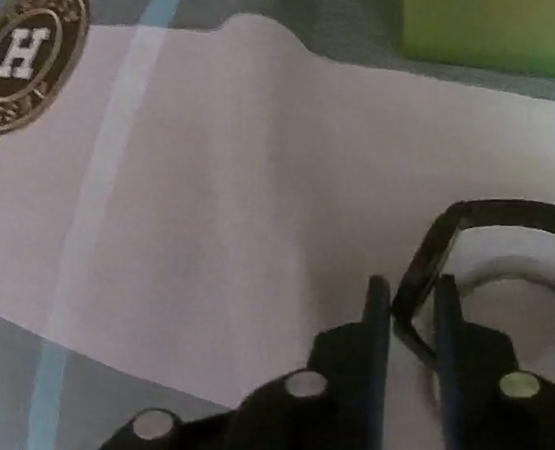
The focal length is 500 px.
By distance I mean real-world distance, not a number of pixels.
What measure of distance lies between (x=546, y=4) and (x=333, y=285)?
108 mm

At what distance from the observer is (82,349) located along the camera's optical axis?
0.565 feet

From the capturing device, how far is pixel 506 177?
0.151 meters

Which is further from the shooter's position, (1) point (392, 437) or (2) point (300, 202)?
(2) point (300, 202)

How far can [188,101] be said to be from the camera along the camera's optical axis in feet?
0.602

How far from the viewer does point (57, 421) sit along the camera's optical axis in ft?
0.554

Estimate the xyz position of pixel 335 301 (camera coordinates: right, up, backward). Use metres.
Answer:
(0.018, -0.024, -0.155)

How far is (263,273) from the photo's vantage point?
162 millimetres

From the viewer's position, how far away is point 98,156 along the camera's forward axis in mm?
188

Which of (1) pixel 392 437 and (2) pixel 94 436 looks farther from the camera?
(2) pixel 94 436

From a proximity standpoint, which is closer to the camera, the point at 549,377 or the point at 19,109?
the point at 549,377

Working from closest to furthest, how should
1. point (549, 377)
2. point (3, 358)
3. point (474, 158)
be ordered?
1. point (549, 377)
2. point (474, 158)
3. point (3, 358)

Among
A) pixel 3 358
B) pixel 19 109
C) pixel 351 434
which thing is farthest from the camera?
pixel 19 109

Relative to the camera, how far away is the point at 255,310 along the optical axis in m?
0.160

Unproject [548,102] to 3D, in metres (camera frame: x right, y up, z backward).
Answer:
(0.094, 0.043, -0.152)

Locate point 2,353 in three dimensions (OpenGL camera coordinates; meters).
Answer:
(-0.118, -0.055, -0.180)

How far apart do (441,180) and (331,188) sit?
3.6 centimetres

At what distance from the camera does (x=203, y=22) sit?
19.1cm

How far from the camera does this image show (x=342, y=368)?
0.292ft

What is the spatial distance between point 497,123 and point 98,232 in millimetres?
150

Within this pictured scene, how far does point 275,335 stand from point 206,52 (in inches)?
4.28

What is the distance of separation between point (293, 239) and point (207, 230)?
0.031 metres

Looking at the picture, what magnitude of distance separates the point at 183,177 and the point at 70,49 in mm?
92
